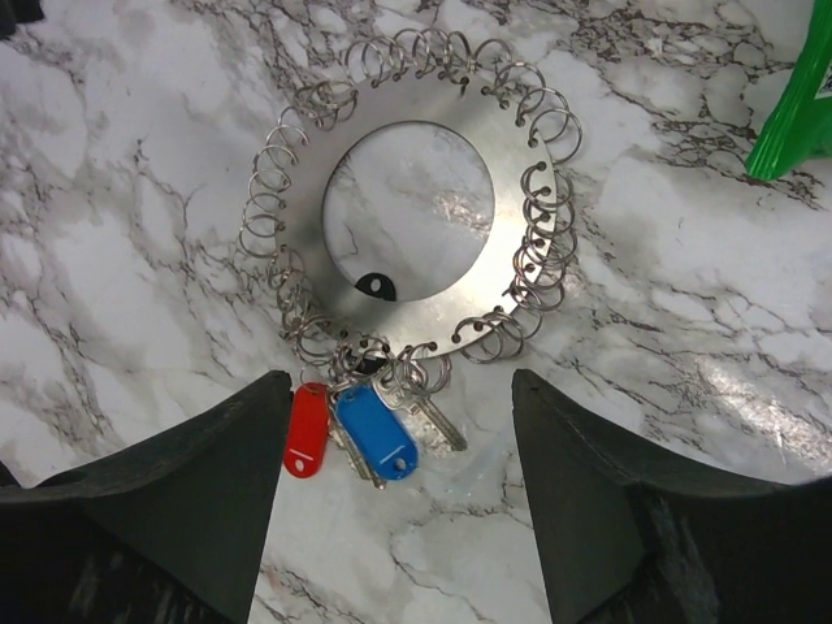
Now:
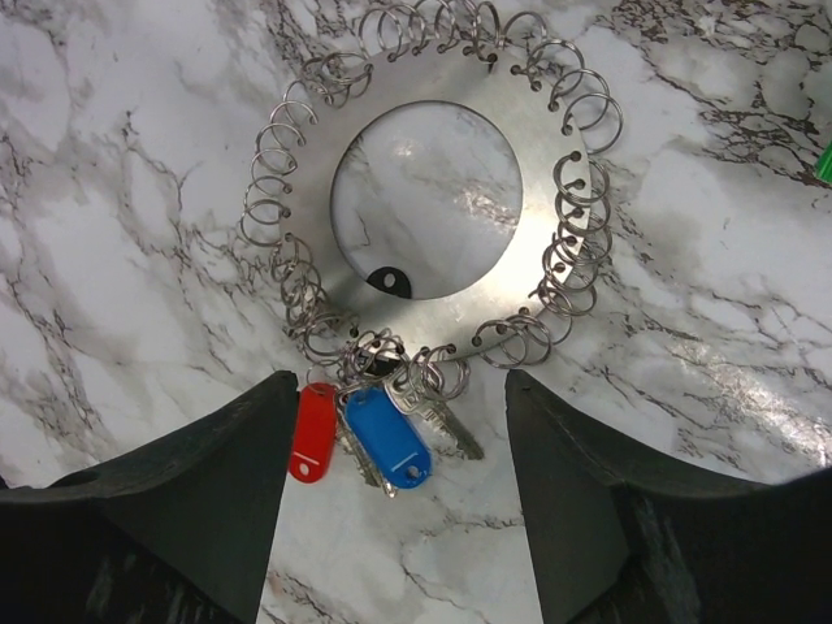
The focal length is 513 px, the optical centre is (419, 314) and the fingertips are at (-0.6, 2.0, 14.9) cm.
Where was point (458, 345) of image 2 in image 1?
[439, 343]
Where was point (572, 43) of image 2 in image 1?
[534, 65]
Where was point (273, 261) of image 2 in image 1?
[270, 271]
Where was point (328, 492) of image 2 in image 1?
[321, 486]
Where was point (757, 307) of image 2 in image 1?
[712, 298]
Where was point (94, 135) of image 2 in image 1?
[108, 162]
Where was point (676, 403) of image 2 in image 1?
[642, 391]
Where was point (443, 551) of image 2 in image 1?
[431, 540]
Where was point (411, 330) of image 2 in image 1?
[396, 330]
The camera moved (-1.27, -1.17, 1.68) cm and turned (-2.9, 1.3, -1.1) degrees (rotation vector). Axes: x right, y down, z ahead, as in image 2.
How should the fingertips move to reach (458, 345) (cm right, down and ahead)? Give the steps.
Match in image 1: (439, 343)
Lens distortion: small
Without the rotation = (439, 343) rotated by (2.9, -1.3, 1.1) degrees = (427, 317)
Parallax in x = 427 - 458 = -31 px
Pixels from centre = 427 - 419 = 8 px
Depth = (focal length * move right - pixels from centre * move ahead) / parallax = (513 * (-1.27) - 8 * 1.68) / (-31) = (-651.51 - 13.44) / (-31) = -664.95 / (-31) = 21.5 cm
Right of the camera = (x - centre x) * depth / focal length = (458 - 419) * 21.5 / 513 = 1.6 cm
Down from the camera = (y - centre y) * depth / focal length = (345 - 314) * 21.5 / 513 = 1.3 cm
Offset = (right, down, depth) - fingertips = (1.6, 1.3, 21.5) - (-0.6, 2.0, 14.9) = (2.2, -0.7, 6.6) cm
Between the fingers? no
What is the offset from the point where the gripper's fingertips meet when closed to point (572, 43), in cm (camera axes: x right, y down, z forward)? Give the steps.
Match in image 1: (534, 65)
Lens distortion: small
Without the rotation = (534, 65) rotated by (2.9, -1.3, 1.1) degrees = (530, 36)
Parallax in x = 530 - 572 = -42 px
Pixels from centre = 530 - 419 = 111 px
Depth = (focal length * move right - pixels from centre * move ahead) / parallax = (513 * (-1.27) - 111 * 1.68) / (-42) = (-651.51 - 186.48) / (-42) = -837.99 / (-42) = 20.0 cm
Right of the camera ~ 6.1 cm
Down from the camera ~ -10.7 cm
Offset = (right, down, depth) - fingertips = (6.1, -10.7, 20.0) - (-0.6, 2.0, 14.9) = (6.7, -12.7, 5.1) cm
Between the fingers? no
